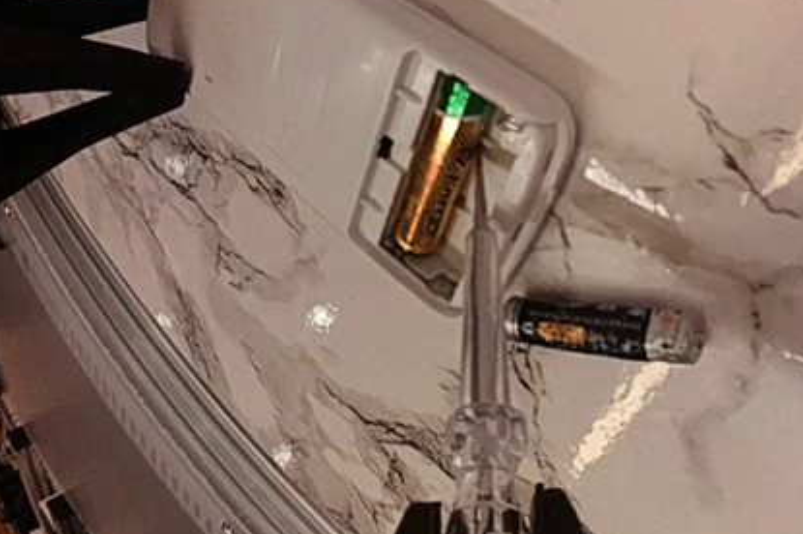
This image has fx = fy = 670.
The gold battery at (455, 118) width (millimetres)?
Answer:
12 millimetres
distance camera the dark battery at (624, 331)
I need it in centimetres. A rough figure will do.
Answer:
12 centimetres
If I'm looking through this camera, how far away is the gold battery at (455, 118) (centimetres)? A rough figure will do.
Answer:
13 centimetres
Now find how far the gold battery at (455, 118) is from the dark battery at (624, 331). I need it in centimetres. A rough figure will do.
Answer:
5 centimetres
